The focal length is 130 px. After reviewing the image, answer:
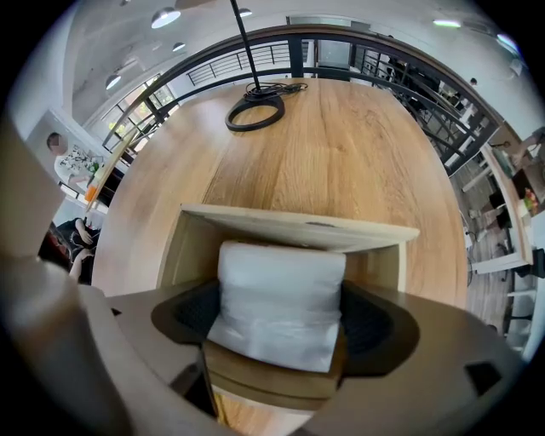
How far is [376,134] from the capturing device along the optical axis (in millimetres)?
193

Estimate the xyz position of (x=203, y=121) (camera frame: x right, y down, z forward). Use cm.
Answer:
(-21.7, -31.1, 31.8)

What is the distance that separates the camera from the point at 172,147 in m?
0.30

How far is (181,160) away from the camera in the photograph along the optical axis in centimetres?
25.7

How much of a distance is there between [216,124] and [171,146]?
15.7 centimetres

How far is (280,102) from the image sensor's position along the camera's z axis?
25.2 centimetres

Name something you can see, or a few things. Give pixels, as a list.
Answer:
- tissues (281, 299)
- holder (294, 229)

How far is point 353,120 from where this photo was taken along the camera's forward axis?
0.710ft

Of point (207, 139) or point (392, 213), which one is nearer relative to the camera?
point (392, 213)

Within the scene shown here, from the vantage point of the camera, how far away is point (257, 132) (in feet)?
0.79

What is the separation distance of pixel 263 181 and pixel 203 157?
0.16m

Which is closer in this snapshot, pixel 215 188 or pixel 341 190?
pixel 341 190

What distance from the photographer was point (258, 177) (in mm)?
193

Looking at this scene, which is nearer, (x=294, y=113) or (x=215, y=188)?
(x=215, y=188)

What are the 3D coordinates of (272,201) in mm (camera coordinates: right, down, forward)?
(-1, -26, 174)

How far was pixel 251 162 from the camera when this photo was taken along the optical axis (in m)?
0.21

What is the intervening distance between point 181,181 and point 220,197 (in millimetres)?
117

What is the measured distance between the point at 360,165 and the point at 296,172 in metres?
0.10
